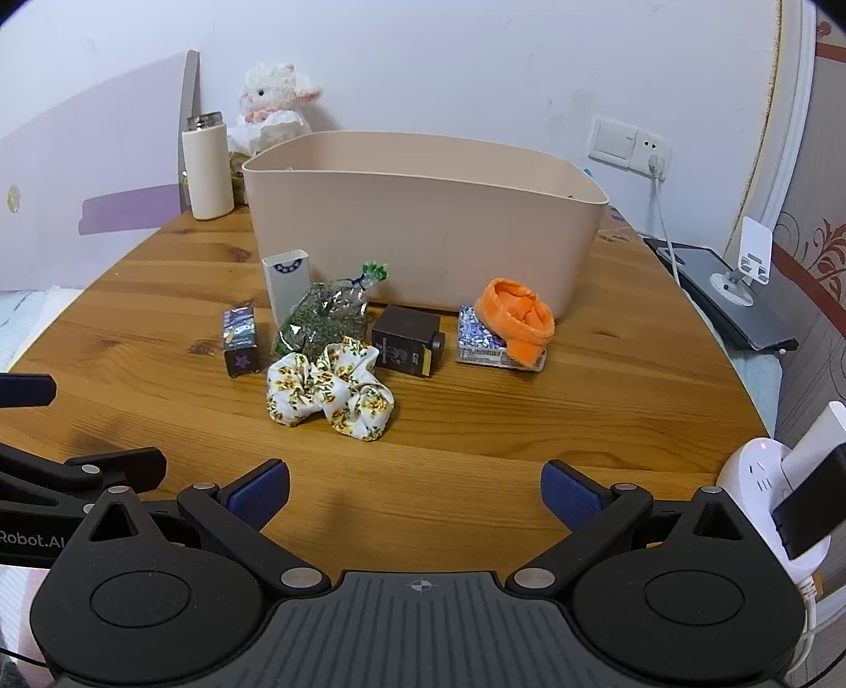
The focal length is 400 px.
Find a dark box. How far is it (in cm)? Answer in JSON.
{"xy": [407, 346], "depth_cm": 26.0}
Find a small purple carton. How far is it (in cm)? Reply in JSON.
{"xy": [241, 343], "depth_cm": 25.1}
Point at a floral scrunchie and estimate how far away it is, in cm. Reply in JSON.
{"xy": [328, 394], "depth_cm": 22.3}
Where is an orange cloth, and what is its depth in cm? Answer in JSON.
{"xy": [516, 317], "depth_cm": 27.1}
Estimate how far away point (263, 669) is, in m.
0.035
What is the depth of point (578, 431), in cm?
24.7
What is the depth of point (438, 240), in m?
0.274
